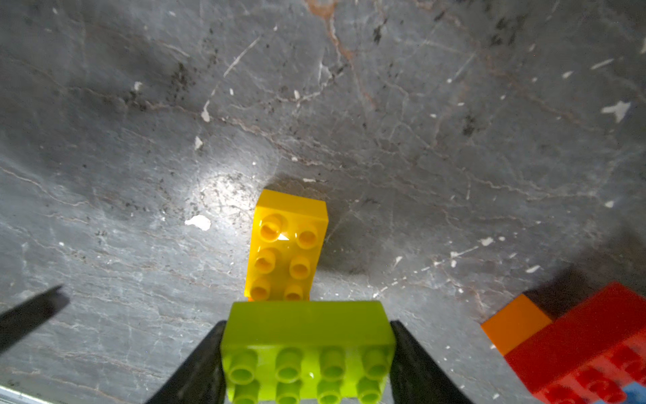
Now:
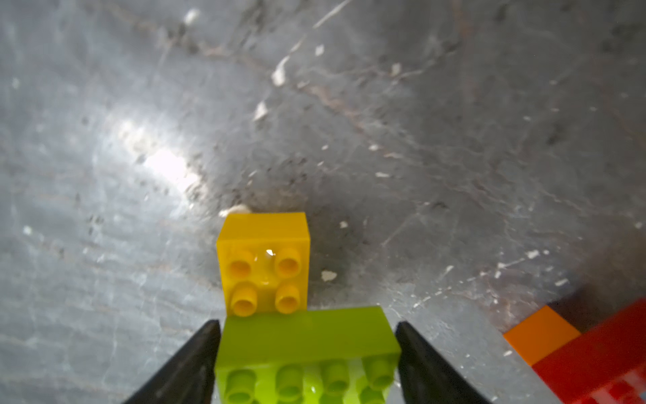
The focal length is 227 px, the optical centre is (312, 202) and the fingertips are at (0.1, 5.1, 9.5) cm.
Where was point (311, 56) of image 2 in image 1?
[227, 96]
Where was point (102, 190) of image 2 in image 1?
[102, 212]
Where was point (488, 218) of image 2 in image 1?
[424, 210]
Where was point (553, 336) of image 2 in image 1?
[526, 325]
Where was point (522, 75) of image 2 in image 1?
[415, 80]
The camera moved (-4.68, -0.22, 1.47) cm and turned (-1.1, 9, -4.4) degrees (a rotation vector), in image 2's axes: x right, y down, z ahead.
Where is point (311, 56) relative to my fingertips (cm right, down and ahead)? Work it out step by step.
In image 1: (227, 96)
Lens distortion: small
Without the rotation = (227, 96) rotated by (1.1, -9, 4.4) degrees = (192, 74)
Disparity in x = 192 - 311 = -119 px
Pixels from centre = 192 - 312 = -120 px
Depth = (focal length · move right - pixels from centre · move ahead) / disparity = (227 · (-4.68) - (-120) · 1.47) / (-119) = (-1062.36 - (-176.4)) / (-119) = -885.96 / (-119) = 7.4 cm
Right of the camera ≈ 0.0 cm
Down from the camera ≈ -4.5 cm
From the fingertips = (right, down, depth) - fingertips = (0.0, -4.5, 7.4) - (0.1, 5.1, 9.5) = (-0.1, -9.6, -2.1) cm
Between the fingers? no
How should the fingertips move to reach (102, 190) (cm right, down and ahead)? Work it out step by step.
In image 1: (102, 212)
Lens distortion: small
Without the rotation = (102, 212) rotated by (1.1, -9, 4.4) degrees = (24, 188)
Disparity in x = 24 - 102 = -78 px
Pixels from centre = 24 - 312 = -288 px
Depth = (focal length · move right - pixels from centre · move ahead) / disparity = (227 · (-4.68) - (-288) · 1.47) / (-78) = (-1062.36 - (-423.36)) / (-78) = -639 / (-78) = 8.2 cm
Right of the camera = (x - centre x) · depth / focal length = (102 - 312) · 8.2 / 227 = -7.6 cm
Down from the camera = (y - centre y) · depth / focal length = (190 - 202) · 8.2 / 227 = -0.4 cm
From the fingertips = (right, down, depth) - fingertips = (-7.6, -0.4, 8.2) - (0.1, 5.1, 9.5) = (-7.7, -5.5, -1.3) cm
Between the fingers? no
